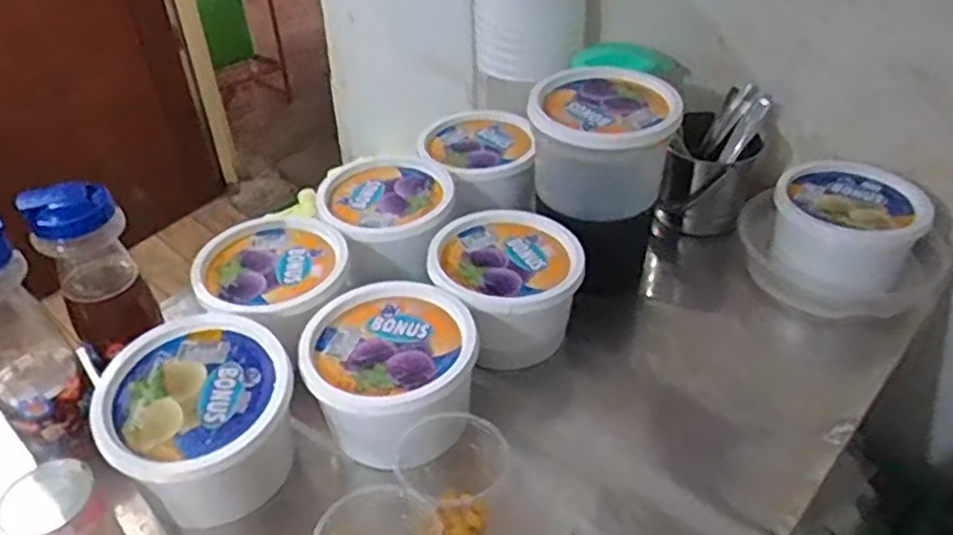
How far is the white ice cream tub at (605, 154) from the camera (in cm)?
90.4
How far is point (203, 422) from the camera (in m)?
0.646
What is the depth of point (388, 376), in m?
0.701
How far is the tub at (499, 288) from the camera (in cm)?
86.8
